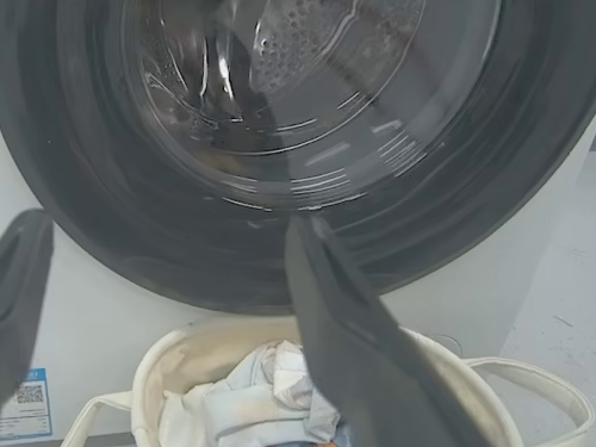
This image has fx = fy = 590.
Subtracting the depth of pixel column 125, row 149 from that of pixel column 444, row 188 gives 10.5 centimetres.
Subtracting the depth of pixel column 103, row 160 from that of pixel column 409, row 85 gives 9.9 centimetres.
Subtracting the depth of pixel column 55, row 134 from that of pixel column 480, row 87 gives 11.5 centimetres.
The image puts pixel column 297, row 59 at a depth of 49.0 centimetres.
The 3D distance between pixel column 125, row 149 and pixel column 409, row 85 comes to 25.2 centimetres.
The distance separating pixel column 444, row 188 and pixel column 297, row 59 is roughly 17.3 centimetres.
